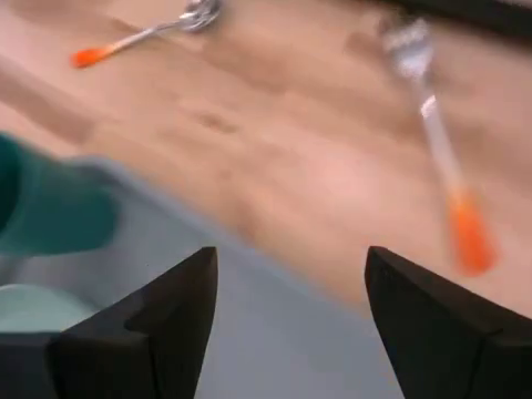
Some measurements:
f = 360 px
### With the camera held level facing south, which way from centre lies the cup, east or west?
east

### Would a gripper nudging the cup straight to the image's vertical midline push it right or left?
right

